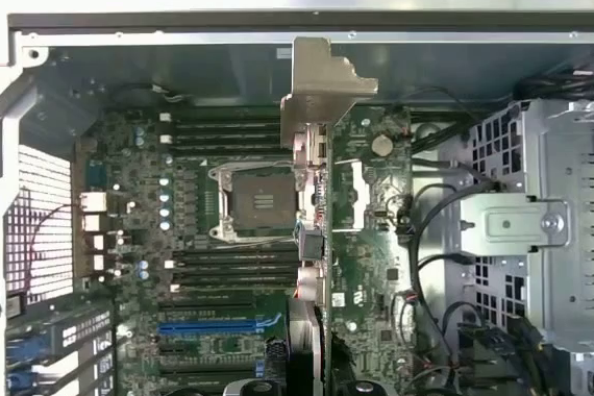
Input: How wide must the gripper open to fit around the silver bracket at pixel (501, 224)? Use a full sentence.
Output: The silver bracket at pixel (501, 224) is roughly 0.048 metres across.
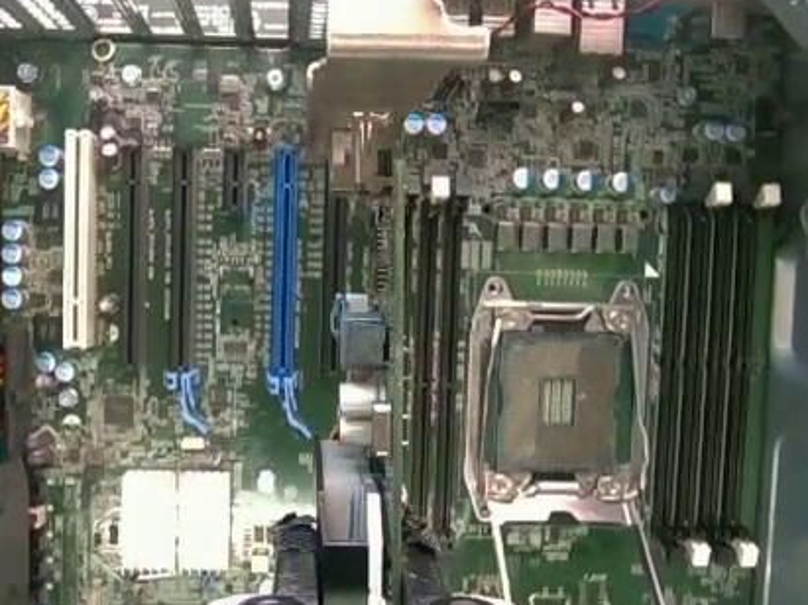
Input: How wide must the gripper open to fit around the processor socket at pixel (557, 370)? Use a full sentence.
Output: The processor socket at pixel (557, 370) is roughly 0.075 metres across.
